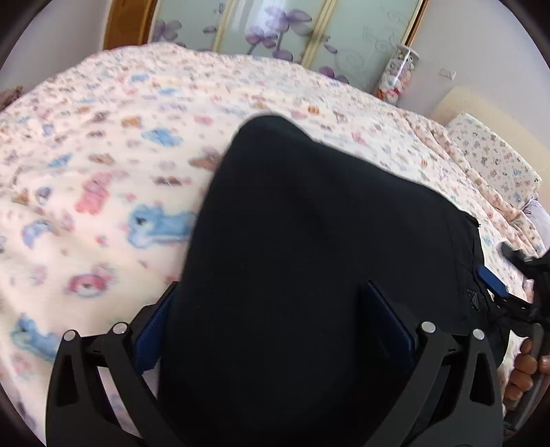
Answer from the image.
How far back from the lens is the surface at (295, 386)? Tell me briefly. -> It's 74 mm away.
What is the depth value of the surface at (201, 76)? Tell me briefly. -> That's 411 mm.
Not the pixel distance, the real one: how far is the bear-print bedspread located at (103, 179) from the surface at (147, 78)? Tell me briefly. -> That's roughly 367 mm.
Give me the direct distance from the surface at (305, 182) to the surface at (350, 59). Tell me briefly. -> Best guess: 2205 mm.
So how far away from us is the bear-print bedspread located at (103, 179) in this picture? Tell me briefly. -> It's about 121 mm away.
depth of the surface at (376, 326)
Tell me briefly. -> Looks like 89 mm.
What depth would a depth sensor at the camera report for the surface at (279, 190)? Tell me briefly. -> The camera is 129 mm from the surface at (279, 190).
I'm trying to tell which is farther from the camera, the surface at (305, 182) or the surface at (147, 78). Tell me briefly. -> My answer is the surface at (147, 78).
